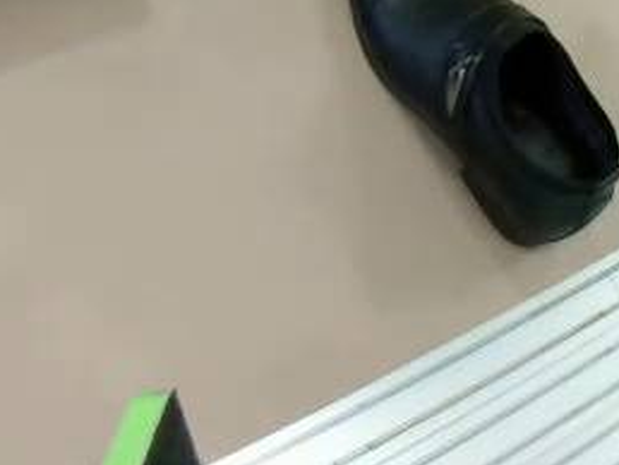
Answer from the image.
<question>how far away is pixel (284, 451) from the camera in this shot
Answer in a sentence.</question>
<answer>Its depth is about 65.1 cm.</answer>
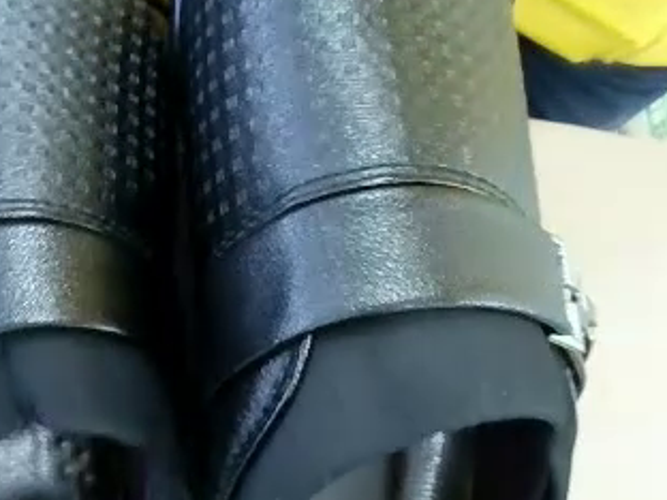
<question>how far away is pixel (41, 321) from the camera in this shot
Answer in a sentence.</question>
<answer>Its depth is about 11.7 cm.</answer>
